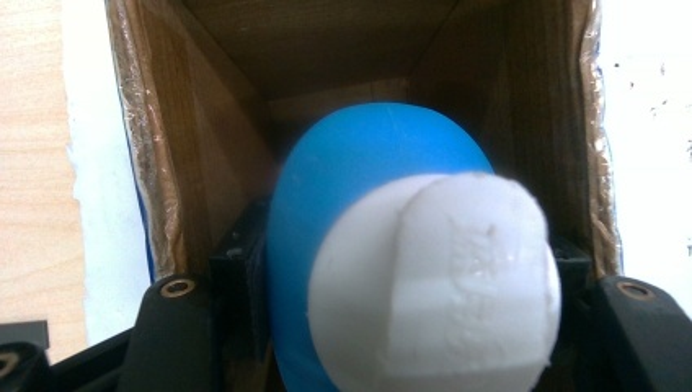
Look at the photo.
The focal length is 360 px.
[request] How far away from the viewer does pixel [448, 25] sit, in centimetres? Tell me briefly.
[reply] I'd say 14.5 cm.
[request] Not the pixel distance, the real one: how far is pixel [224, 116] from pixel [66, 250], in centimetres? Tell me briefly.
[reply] Roughly 21.3 cm in a straight line.
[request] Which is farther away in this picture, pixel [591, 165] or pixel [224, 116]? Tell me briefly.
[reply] That would be pixel [224, 116].
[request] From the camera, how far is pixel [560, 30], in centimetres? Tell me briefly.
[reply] Roughly 7.9 cm from the viewpoint.
